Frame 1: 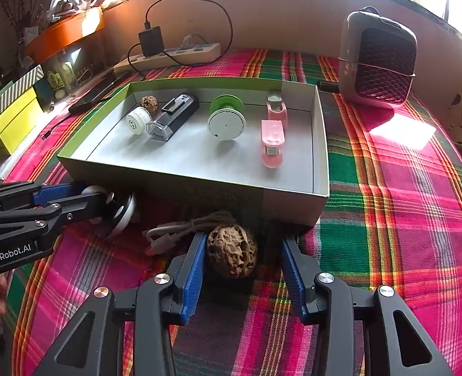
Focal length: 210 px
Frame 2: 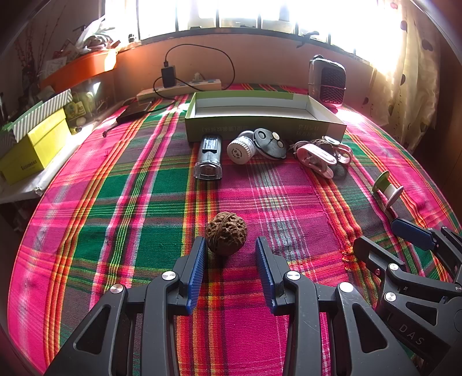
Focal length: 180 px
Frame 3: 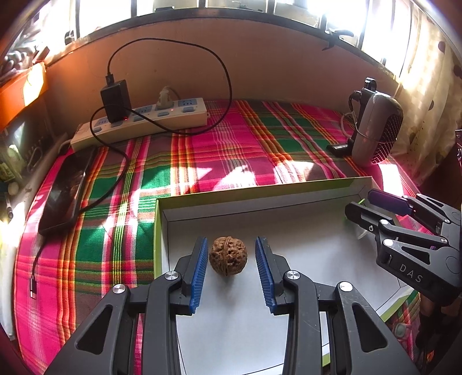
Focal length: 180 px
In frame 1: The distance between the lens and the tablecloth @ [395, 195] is 140 millimeters.
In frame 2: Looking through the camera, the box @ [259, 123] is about 215 millimeters away.
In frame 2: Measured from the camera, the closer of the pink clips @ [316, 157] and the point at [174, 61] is the pink clips @ [316, 157].
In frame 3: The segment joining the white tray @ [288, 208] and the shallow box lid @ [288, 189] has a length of 29 millimeters.
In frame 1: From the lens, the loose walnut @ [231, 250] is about 105 millimeters away.
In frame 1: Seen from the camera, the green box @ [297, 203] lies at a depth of 116 millimeters.
